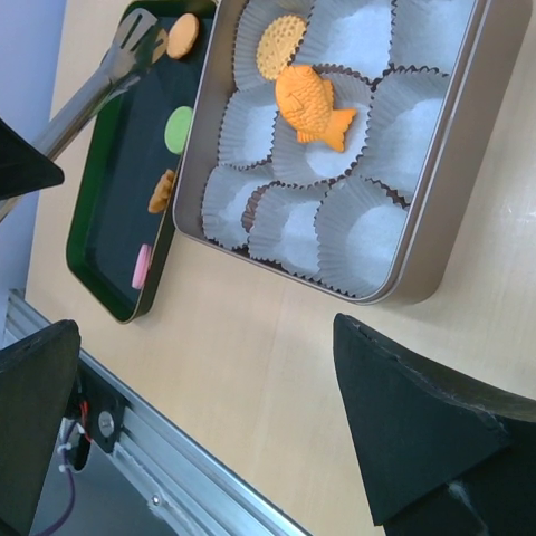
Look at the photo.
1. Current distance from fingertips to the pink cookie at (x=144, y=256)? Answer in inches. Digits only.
11.4
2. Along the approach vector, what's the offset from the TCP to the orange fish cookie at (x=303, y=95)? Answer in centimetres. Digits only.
18.1
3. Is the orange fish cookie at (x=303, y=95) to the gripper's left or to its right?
right
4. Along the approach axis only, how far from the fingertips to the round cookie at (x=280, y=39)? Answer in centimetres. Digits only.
25.1
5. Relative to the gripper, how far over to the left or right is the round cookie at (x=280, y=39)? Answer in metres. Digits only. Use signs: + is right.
+0.050
